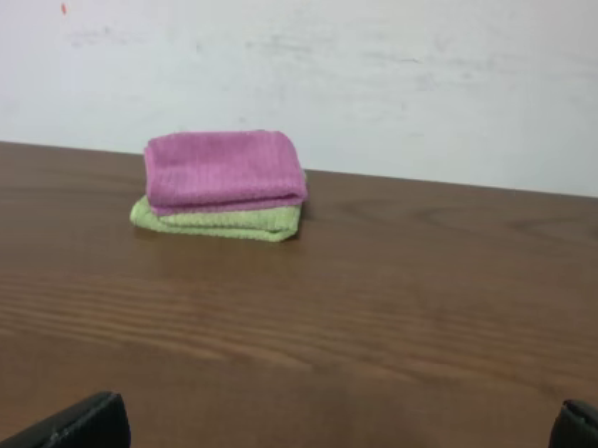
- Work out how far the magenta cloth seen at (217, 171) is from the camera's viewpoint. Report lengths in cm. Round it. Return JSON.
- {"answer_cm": 47}
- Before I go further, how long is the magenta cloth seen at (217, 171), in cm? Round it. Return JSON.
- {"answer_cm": 15}
